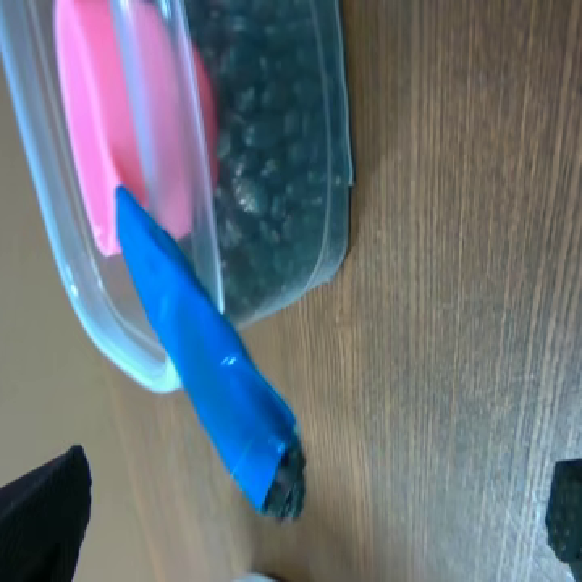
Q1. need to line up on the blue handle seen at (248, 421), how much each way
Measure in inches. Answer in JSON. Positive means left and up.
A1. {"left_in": 0.5, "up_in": 0.8}

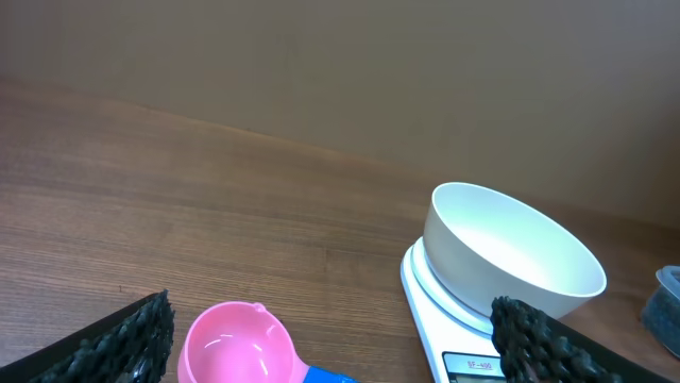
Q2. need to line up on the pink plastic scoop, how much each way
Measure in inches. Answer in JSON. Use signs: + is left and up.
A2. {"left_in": 2.8, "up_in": -5.2}

